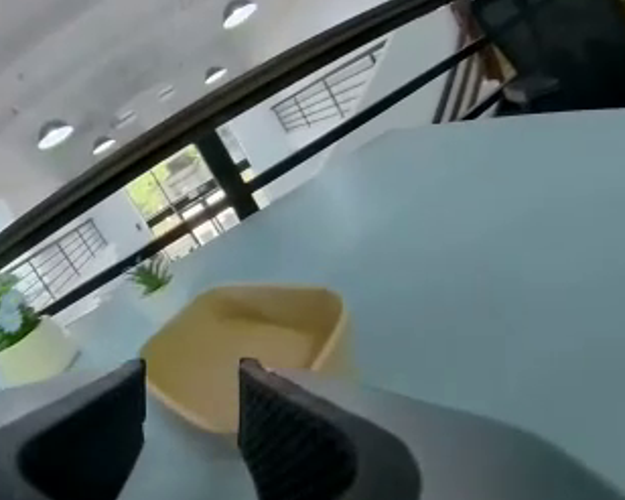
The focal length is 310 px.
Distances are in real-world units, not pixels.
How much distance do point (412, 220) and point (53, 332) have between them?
485 millimetres

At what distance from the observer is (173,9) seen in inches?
135.47

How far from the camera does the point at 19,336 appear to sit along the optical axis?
29.3 centimetres

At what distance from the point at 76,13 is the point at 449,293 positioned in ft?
14.752

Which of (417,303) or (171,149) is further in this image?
(171,149)

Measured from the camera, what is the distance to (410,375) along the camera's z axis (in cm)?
18.7

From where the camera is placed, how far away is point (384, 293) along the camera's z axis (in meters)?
0.260

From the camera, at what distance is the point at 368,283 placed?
0.280 metres

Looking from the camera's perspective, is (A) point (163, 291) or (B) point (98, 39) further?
(B) point (98, 39)

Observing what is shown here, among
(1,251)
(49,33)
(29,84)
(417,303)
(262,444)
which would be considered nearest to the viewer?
(262,444)

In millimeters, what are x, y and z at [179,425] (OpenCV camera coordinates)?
(-89, 136, 203)

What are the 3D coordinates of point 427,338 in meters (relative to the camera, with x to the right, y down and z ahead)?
(0.075, 0.056, 0.205)

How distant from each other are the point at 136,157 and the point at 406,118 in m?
2.422

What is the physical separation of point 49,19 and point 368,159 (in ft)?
13.646

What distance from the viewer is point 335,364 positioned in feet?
0.544

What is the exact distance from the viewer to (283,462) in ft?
0.272

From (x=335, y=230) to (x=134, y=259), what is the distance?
0.509 meters

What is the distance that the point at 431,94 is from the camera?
254.4 centimetres

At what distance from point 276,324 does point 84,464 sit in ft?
0.666

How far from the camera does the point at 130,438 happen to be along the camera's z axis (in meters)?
0.082

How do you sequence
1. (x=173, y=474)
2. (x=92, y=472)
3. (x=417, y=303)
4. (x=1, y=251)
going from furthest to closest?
(x=1, y=251), (x=417, y=303), (x=173, y=474), (x=92, y=472)

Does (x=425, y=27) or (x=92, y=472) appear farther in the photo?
(x=425, y=27)

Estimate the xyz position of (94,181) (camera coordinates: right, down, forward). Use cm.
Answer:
(-45.2, -14.0, 52.2)
